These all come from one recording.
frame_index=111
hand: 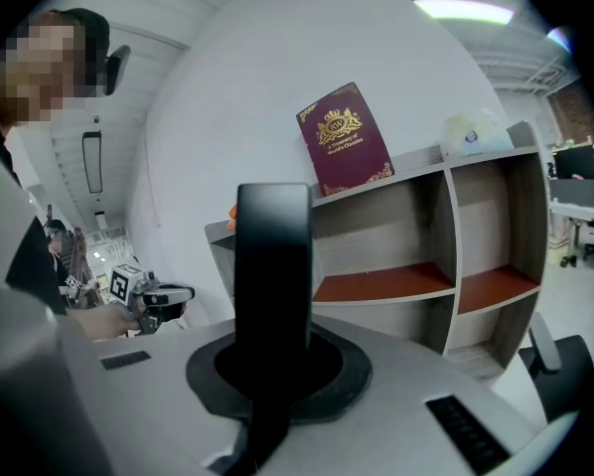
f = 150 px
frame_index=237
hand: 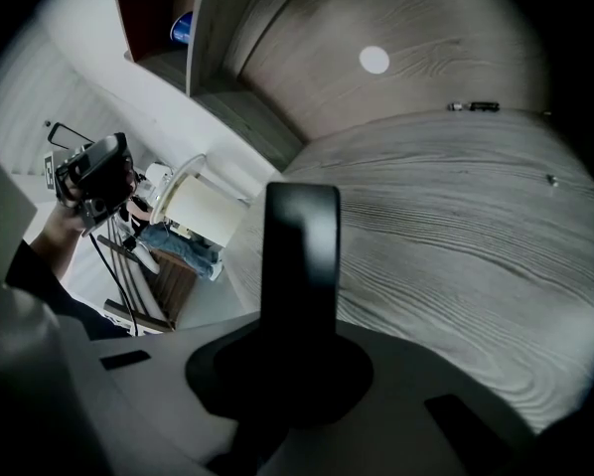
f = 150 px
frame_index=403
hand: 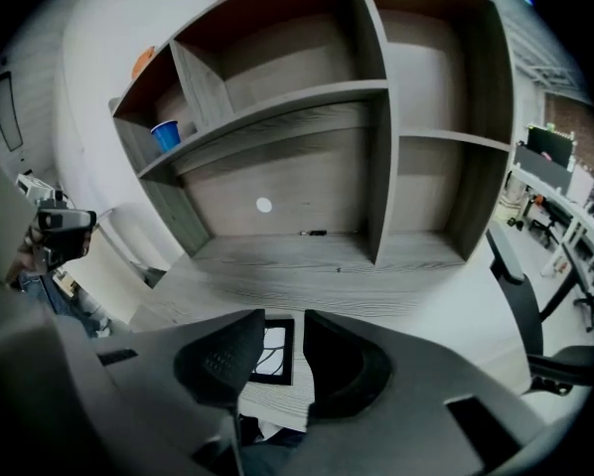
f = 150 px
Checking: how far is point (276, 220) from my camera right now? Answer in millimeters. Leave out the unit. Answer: 473
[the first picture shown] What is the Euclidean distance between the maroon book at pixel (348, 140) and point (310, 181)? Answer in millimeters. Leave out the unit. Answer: 159
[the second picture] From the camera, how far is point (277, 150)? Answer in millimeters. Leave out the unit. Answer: 406
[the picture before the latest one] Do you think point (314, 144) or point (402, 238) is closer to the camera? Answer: point (402, 238)
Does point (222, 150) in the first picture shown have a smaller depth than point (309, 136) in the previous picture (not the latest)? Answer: No
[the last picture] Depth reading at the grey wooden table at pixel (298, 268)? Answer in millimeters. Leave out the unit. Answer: 371
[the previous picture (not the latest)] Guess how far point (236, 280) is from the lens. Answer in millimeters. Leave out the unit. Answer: 310
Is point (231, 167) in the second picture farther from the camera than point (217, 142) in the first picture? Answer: Yes
